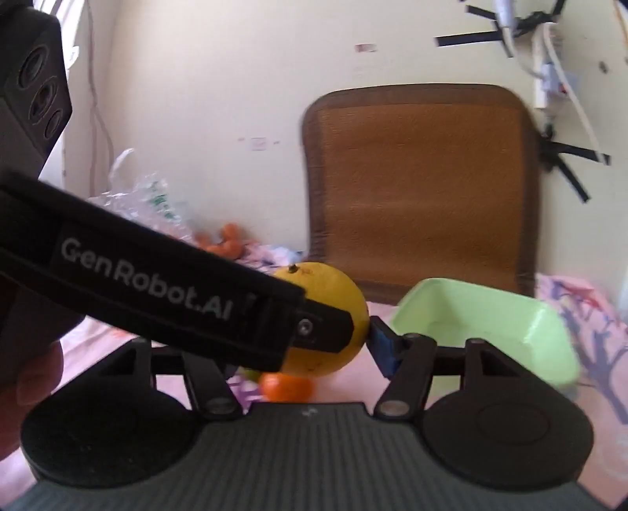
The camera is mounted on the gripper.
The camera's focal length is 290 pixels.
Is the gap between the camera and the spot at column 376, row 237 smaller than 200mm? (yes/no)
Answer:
no
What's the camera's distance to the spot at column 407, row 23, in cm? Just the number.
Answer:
35
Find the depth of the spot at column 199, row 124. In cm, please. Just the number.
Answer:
55
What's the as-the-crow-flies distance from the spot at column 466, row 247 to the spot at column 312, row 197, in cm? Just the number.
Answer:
26
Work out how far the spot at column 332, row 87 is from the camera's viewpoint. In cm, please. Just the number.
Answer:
43
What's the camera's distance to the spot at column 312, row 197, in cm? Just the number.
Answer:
49
